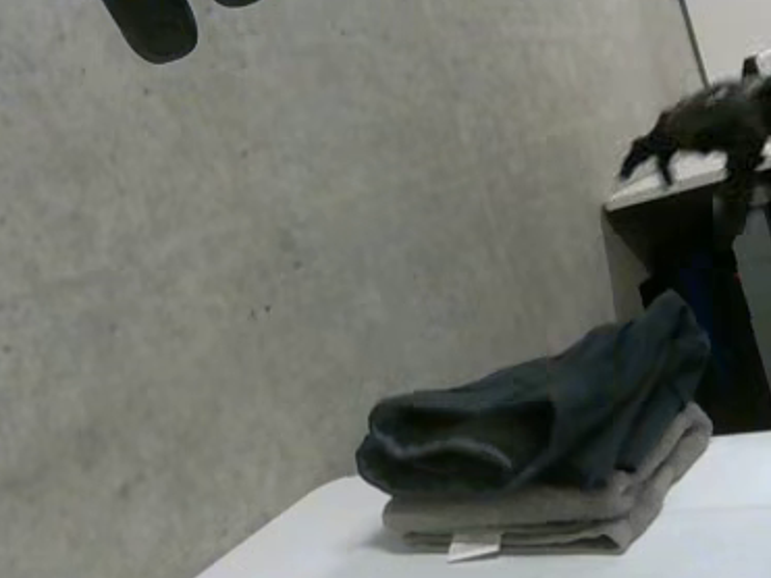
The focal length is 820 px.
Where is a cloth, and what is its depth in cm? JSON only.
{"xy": [574, 416], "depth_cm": 55.7}
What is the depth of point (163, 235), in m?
0.820
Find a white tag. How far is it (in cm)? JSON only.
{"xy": [468, 545], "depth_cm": 61.8}
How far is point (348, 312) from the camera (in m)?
1.024
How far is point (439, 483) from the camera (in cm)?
60.5
